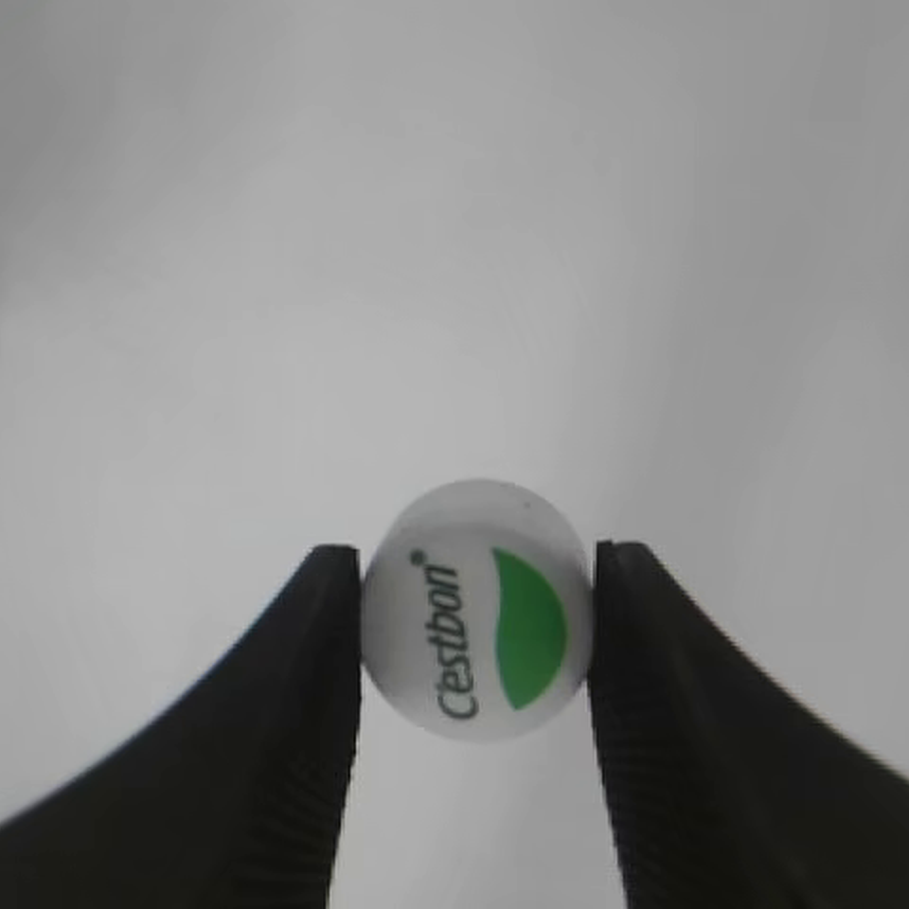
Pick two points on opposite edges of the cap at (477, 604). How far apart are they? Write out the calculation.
True span ≈ 3.5 cm
Opposite edges: (477, 480), (477, 741)
Span in pixels = 741 - 480 = 261 px
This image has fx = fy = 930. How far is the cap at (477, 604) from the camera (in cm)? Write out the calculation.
Depth = focal length · true span / span in pixels = 930 · 3.5 / 261 = 12.5 cm
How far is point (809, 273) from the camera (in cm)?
26.0
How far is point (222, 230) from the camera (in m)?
0.260
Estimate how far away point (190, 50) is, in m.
0.247
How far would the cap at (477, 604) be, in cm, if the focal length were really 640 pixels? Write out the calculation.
Depth = focal length · true span / span in pixels = 640 · 3.5 / 261 = 8.6 cm
